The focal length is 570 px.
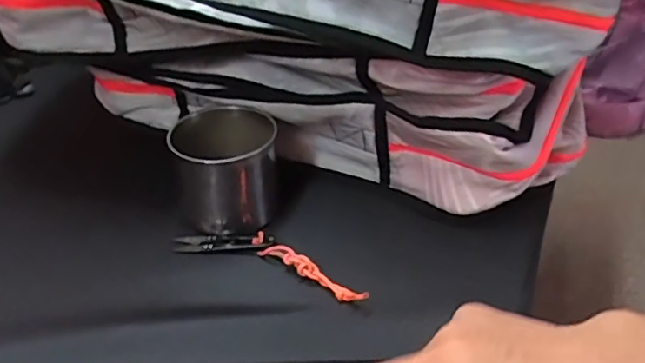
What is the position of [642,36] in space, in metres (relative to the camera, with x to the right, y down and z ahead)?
(1.158, -0.523, 2.064)

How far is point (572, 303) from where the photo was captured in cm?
170.7

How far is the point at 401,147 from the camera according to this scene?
55.9 centimetres

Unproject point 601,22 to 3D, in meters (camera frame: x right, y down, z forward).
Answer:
(0.224, -0.128, 0.458)

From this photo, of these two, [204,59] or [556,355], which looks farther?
[204,59]

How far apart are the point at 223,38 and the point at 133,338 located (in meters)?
0.282

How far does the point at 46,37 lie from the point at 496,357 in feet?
1.686

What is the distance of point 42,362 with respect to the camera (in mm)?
427

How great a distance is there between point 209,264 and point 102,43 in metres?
0.243

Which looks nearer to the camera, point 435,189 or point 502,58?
point 502,58

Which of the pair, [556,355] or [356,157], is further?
[356,157]

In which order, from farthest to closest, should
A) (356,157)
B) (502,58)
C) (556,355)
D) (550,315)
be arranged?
(550,315), (356,157), (502,58), (556,355)

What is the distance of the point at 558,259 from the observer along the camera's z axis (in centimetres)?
170.0

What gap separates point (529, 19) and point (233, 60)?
11.20 inches

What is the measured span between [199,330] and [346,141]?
248 millimetres

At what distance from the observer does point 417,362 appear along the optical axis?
247 millimetres

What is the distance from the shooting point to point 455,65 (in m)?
0.477

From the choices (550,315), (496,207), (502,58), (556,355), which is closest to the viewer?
(556,355)

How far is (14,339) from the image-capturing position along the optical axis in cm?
44.6

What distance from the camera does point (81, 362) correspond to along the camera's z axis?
0.428m

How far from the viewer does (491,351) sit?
242mm

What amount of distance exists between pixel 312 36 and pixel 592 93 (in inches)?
75.37

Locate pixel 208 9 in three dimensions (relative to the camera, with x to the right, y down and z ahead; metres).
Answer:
(-0.097, -0.146, 0.485)
